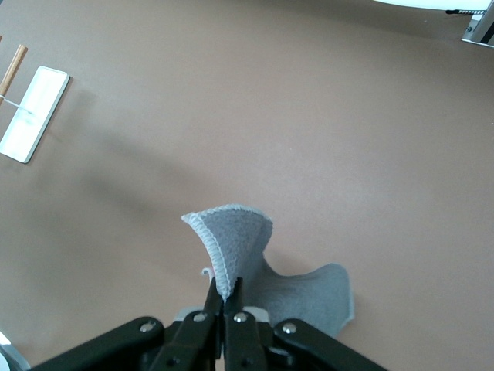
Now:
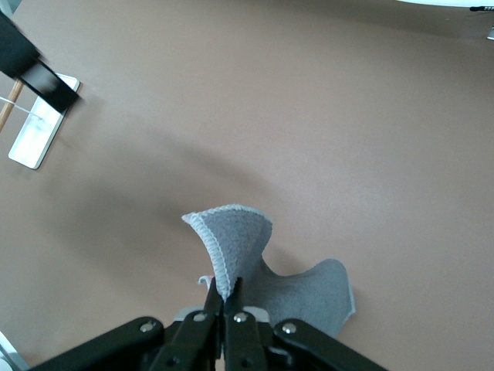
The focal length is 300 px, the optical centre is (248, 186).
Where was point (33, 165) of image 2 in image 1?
[23, 159]
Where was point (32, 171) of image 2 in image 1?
[23, 165]
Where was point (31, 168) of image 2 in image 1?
[21, 162]
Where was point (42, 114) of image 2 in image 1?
[31, 108]
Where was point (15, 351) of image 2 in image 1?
[8, 342]
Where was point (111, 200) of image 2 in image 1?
[103, 193]
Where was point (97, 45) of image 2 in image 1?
[87, 39]
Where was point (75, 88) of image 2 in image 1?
[65, 82]
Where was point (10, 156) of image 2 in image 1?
[0, 150]
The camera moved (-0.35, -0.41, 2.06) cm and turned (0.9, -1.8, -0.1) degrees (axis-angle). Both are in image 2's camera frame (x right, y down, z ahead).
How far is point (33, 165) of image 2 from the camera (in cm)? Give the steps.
Same point in image 1: (23, 159)
Lens distortion: small
With the camera's turn undone = (23, 159) rotated by (-0.9, 1.8, 0.1) degrees = (38, 164)
Parallax in x = 38 − 33 = 5 px, too small to triangulate
Estimated depth ≈ 72.5 cm
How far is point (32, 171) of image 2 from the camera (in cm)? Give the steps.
Same point in image 1: (23, 165)
Lens distortion: small
With the camera's turn undone = (23, 165) rotated by (-0.9, 1.8, 0.1) degrees = (38, 170)
Parallax in x = 38 − 32 = 6 px, too small to triangulate
Estimated depth ≈ 72.8 cm
